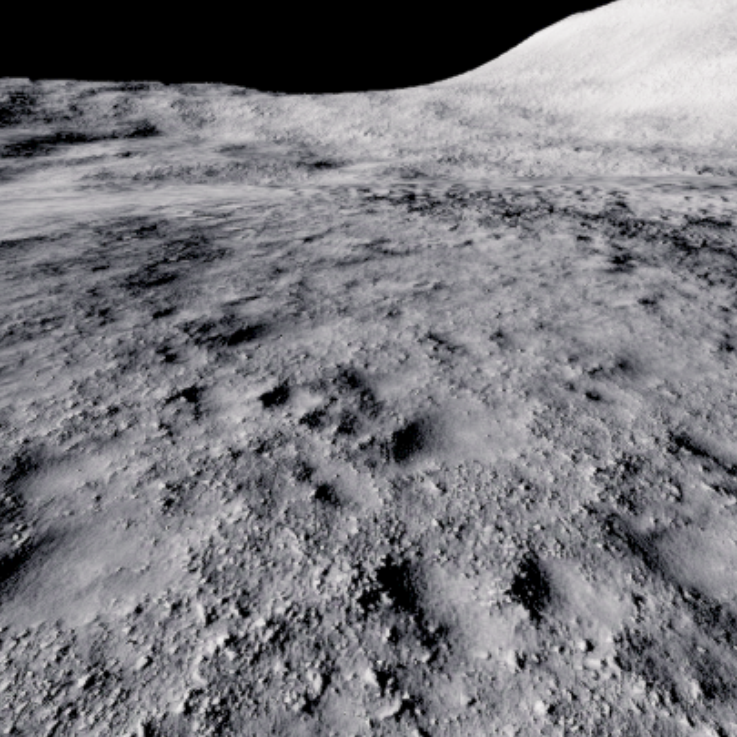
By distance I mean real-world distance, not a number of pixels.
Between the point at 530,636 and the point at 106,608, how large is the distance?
9.95ft

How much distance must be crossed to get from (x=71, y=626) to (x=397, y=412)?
4.32 m

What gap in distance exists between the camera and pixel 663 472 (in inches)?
239

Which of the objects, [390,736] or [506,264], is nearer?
[390,736]

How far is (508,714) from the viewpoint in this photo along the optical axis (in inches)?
131

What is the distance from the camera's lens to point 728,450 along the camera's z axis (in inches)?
260

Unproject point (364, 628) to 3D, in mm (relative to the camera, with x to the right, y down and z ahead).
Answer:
(-28, 1834, 3884)

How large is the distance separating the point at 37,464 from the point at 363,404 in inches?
146

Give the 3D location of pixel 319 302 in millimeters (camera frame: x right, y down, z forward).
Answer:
(-974, -1187, 11378)

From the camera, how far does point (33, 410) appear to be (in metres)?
6.75

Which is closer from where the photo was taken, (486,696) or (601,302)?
(486,696)

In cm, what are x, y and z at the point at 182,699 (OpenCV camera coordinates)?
(-114, 203, 326)

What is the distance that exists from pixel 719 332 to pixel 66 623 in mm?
10762

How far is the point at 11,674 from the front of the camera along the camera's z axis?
334 centimetres

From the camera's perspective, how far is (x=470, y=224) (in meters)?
21.2

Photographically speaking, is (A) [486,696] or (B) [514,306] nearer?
(A) [486,696]

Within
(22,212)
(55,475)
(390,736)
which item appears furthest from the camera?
(22,212)

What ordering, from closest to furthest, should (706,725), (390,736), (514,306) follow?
(390,736) → (706,725) → (514,306)

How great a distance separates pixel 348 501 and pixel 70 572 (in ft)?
7.96

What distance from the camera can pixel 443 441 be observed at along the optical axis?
6.47m

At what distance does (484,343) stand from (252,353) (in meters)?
3.66

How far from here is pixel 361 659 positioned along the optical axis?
363 centimetres

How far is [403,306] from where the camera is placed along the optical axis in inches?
445
